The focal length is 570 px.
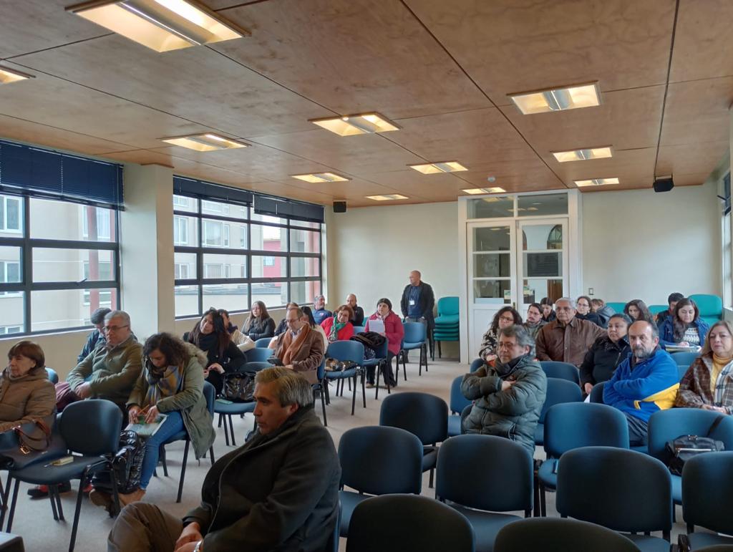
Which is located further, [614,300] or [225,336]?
[614,300]

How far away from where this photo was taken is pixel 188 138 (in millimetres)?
5785

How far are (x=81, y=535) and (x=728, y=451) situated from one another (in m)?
3.71

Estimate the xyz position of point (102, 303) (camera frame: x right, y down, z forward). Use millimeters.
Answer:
(-3343, 345, 7227)

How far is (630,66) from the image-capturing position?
12.3 feet

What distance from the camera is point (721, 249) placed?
917cm

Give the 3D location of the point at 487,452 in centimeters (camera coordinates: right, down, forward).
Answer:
(61, 89, 287)

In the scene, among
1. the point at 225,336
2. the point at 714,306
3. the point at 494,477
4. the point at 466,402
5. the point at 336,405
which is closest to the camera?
the point at 494,477

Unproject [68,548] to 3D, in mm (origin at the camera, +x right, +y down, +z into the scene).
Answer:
(-1771, 1620, 3387)

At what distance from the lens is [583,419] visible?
138 inches

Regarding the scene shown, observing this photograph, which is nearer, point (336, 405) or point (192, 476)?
point (192, 476)

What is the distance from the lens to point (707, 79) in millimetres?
4070

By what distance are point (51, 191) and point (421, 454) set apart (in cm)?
543

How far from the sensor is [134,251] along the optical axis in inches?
287

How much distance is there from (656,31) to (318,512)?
3.08 m

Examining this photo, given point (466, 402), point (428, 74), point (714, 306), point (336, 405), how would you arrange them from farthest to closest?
1. point (714, 306)
2. point (336, 405)
3. point (466, 402)
4. point (428, 74)

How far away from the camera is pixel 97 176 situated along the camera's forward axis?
6.87 m

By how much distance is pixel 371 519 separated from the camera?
2.23 m

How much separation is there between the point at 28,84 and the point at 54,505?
296cm

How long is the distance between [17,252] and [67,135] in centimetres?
151

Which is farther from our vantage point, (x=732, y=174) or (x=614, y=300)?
(x=614, y=300)

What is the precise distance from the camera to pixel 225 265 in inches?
371

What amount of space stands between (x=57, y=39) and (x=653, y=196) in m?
9.40
